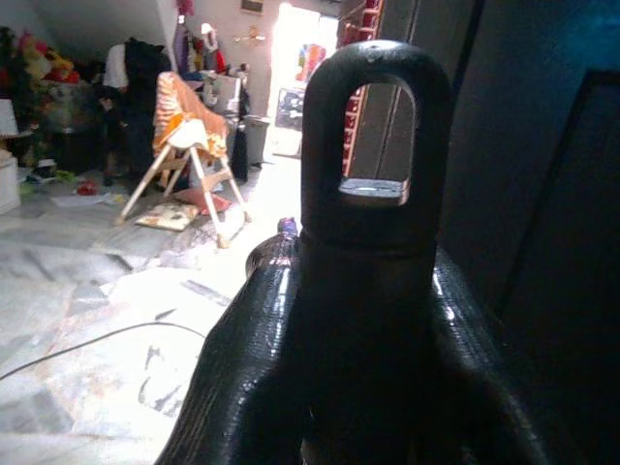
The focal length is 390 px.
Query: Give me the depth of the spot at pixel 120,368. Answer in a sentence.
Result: In camera coordinates, the spot at pixel 120,368 has a depth of 117.8 cm.
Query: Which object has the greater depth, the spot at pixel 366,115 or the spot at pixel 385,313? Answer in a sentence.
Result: Between the spot at pixel 366,115 and the spot at pixel 385,313, the greater distance from the camera belongs to the spot at pixel 366,115.
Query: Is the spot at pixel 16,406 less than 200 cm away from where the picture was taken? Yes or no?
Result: Yes
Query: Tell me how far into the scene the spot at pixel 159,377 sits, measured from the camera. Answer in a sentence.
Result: The spot at pixel 159,377 has a depth from the camera of 116.9 cm.
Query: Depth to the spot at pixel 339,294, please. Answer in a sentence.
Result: From the lens, the spot at pixel 339,294 is about 6.2 cm away.
